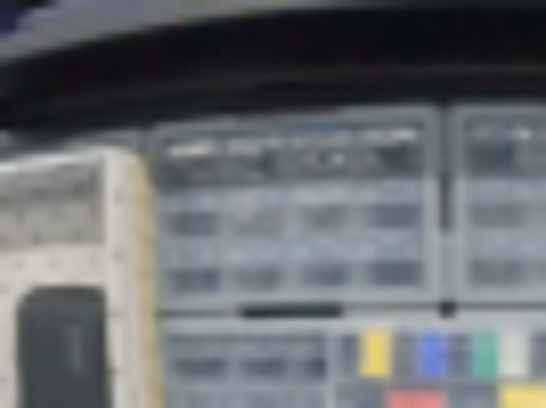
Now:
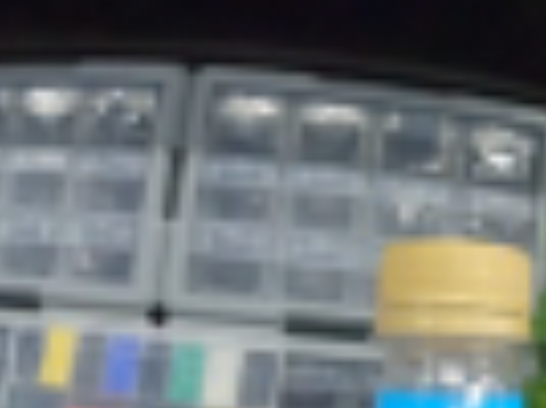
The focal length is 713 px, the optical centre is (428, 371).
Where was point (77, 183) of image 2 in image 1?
[361, 210]
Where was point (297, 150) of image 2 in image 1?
[542, 167]
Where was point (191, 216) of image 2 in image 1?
[466, 228]
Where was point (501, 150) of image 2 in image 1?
out of view
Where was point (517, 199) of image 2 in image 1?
out of view
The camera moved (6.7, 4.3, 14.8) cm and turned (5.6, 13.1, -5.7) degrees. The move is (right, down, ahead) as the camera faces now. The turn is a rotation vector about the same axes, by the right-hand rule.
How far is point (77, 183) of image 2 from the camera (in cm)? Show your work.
Match in image 1: (361, 210)
Lens distortion: too large to triangulate
Depth by eye: about 47.0 cm
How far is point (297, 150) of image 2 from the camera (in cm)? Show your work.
Match in image 1: (542, 167)
Lens distortion: too large to triangulate
Depth by eye: about 49.5 cm
